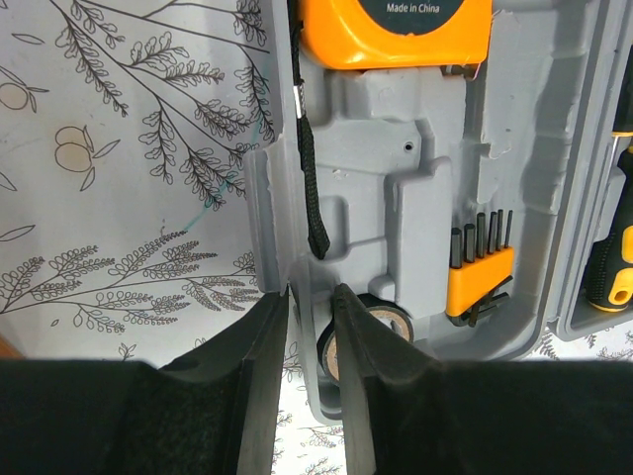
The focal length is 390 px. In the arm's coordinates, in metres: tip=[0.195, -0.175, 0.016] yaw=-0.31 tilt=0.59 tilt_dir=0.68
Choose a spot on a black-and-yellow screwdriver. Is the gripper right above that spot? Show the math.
Black-and-yellow screwdriver: pixel (609, 266)
Going straight down, the gripper lands at: (308, 290)
Offset right in the picture ≈ 0.153 m
Offset up in the picture ≈ -0.008 m (measured in the arm's xy plane; from this camera angle, the point appears above the landing spot)
Picture right, in the arm's axes = (cos(yaw), sin(yaw)) = (cos(-0.31), sin(-0.31)) = (0.952, -0.305)
Picture up, in the arm's axes = (-sin(yaw), cos(yaw)) = (0.305, 0.952)
Move = offset right · picture right + offset up · picture up = 0.153 · (0.952, -0.305) + (-0.008) · (0.305, 0.952) = (0.143, -0.054) m
Goal = tip + move = (0.195, -0.175) + (0.143, -0.054) = (0.338, -0.229) m
Length of the move = √(0.143² + (-0.054)²) = 0.153 m
Lined up (within 0.02 m)? 0.153 ≥ 0.02, so no
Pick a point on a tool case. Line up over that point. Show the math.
Tool case: pixel (422, 148)
Going straight down, the gripper lands at: (308, 290)
Offset right in the picture ≈ 0.041 m
Offset up in the picture ≈ 0.053 m
Picture right, in the arm's axes = (cos(yaw), sin(yaw)) = (cos(-0.31), sin(-0.31)) = (0.952, -0.305)
Picture up, in the arm's axes = (-sin(yaw), cos(yaw)) = (0.305, 0.952)
Move = offset right · picture right + offset up · picture up = 0.041 · (0.952, -0.305) + 0.053 · (0.305, 0.952) = (0.055, 0.038) m
Goal = tip + move = (0.195, -0.175) + (0.055, 0.038) = (0.250, -0.137) m
Length of the move = √(0.055² + 0.038²) = 0.067 m
Already lined up (within 0.02 m)? 0.067 ≥ 0.02, so no
